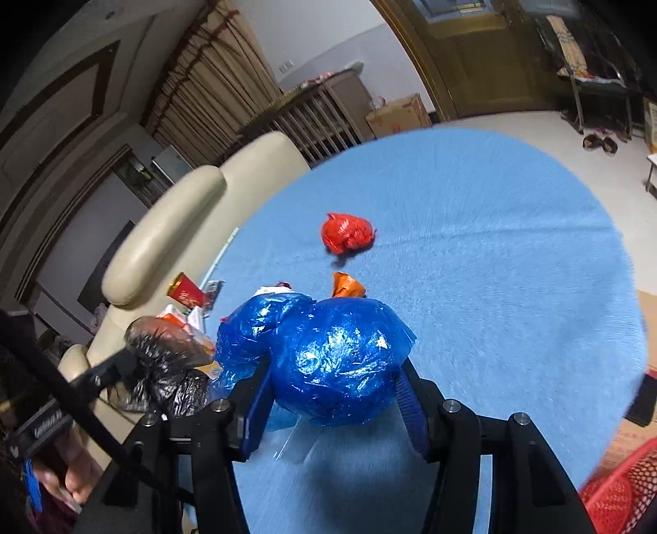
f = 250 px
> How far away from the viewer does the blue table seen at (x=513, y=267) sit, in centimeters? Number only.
19.7
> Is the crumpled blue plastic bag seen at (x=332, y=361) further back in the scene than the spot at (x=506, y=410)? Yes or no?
No
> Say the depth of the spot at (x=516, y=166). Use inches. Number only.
10.4
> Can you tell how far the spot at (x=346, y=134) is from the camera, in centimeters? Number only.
178.5
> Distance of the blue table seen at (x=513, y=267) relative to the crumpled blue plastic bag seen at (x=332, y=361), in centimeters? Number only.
20.6
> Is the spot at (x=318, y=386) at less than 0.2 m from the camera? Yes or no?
Yes
